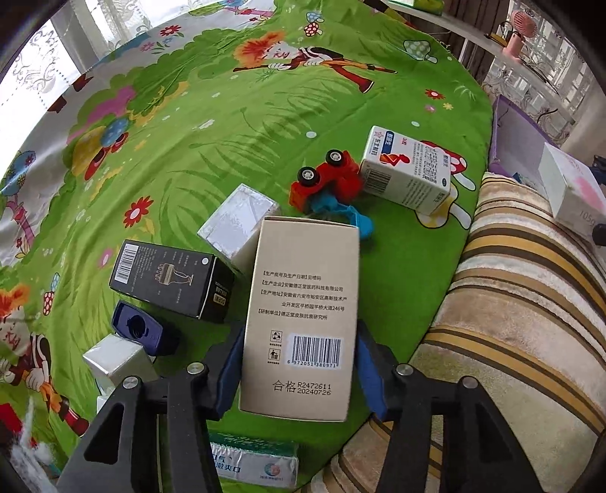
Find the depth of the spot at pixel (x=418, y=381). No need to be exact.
The estimated depth of the spot at pixel (x=418, y=381) from the camera is 3 inches.
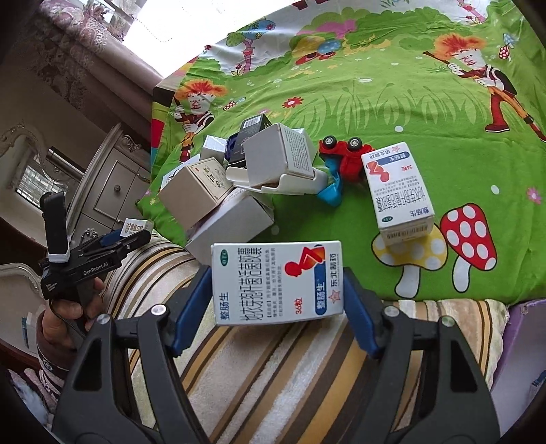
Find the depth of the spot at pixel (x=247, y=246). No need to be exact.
The estimated depth of the spot at pixel (x=247, y=246) from the camera is 4 inches.
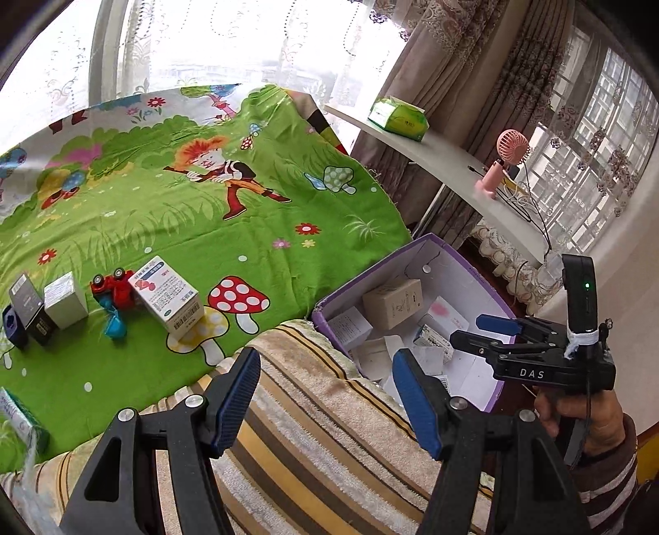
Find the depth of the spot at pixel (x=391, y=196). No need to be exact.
The estimated depth of the spot at pixel (x=391, y=196) from the camera is 48 inches.
